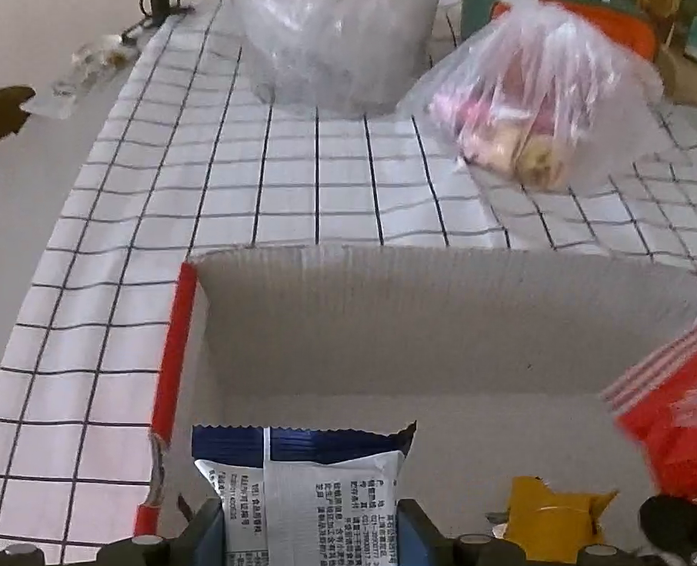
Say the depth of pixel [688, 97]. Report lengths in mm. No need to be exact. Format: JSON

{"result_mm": 647}

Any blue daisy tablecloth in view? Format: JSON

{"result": false}

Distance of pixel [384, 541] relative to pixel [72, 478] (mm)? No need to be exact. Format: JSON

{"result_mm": 233}

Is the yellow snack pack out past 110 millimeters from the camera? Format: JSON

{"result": true}

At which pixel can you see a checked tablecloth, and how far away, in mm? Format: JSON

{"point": [318, 186], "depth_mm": 477}

